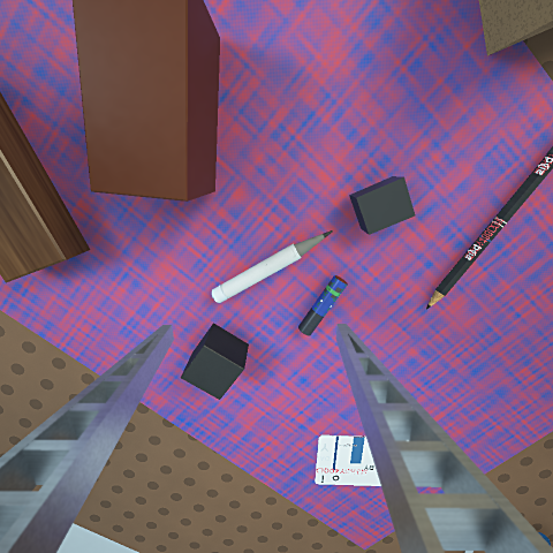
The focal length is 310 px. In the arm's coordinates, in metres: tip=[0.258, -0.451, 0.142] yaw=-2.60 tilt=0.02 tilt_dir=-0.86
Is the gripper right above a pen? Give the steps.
Pen: at (265, 269)
Where the gripper would land: (263, 270)
Error right in the image ≈ 0.001 m
Error up in the image ≈ 0.001 m
Image right, in the arm's axes = (cos(yaw), sin(yaw)) = (cos(-2.60), sin(-2.60)) = (-0.857, -0.516)
Image up, in the arm's axes = (-sin(yaw), cos(yaw)) = (0.516, -0.857)
Move = error right · image right + error up · image up = 0.001 · (-0.857, -0.516) + 0.001 · (0.516, -0.857) = (0.000, -0.001) m
Goal = tip + move = (0.258, -0.451) + (0.000, -0.001) = (0.258, -0.452) m
Length of the move = √(0.000² + (-0.001)²) = 0.001 m
Lined up (within 0.02 m)? 0.001 < 0.02, so yes
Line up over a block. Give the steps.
Block: at (216, 362)
Where the gripper would land: (263, 270)
Error right in the image ≈ -0.031 m
Error up in the image ≈ -0.054 m
Image right, in the arm's axes = (cos(yaw), sin(yaw)) = (cos(-2.60), sin(-2.60)) = (-0.857, -0.516)
Image up, in the arm's axes = (-sin(yaw), cos(yaw)) = (0.516, -0.857)
Move = error right · image right + error up · image up = -0.031 · (-0.857, -0.516) + (-0.054) · (0.516, -0.857) = (-0.001, 0.062) m
Goal = tip + move = (0.258, -0.451) + (-0.001, 0.062) = (0.257, -0.389) m
Length of the move = √((-0.001)² + 0.062²) = 0.062 m
Lined up before the move (within 0.02 m)? 0.062 ≥ 0.02, so no
